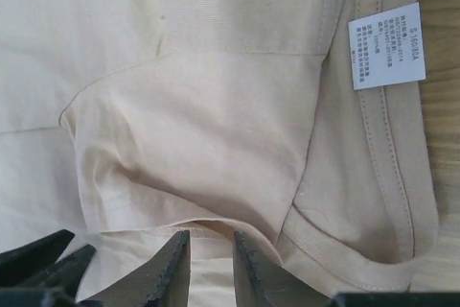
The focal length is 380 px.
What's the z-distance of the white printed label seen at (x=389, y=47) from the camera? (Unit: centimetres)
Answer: 17 centimetres
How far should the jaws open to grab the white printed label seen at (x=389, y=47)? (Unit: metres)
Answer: 0.03 metres
